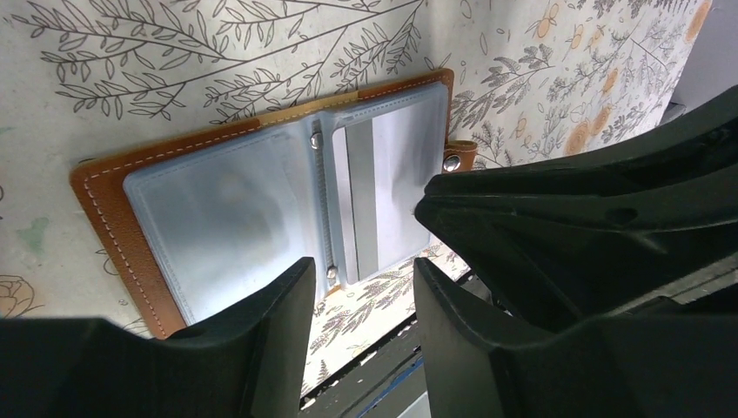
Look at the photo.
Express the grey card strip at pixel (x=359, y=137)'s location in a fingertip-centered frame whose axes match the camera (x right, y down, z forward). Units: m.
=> [-0.002, -0.049, 0.002]
